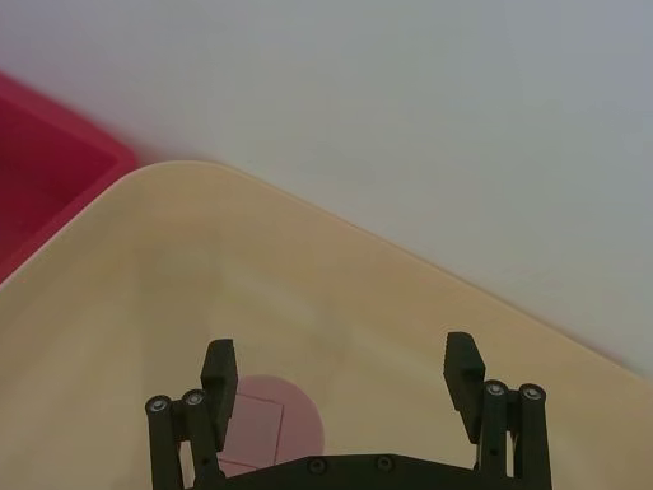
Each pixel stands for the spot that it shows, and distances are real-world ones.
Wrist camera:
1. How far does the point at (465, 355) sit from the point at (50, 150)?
24.5 cm
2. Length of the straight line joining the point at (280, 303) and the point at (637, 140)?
20.4 cm
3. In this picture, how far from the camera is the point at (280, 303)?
31.1 cm
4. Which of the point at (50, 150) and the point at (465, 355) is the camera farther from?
the point at (50, 150)
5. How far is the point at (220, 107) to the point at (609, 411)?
27.8 cm
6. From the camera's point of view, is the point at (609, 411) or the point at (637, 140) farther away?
the point at (609, 411)
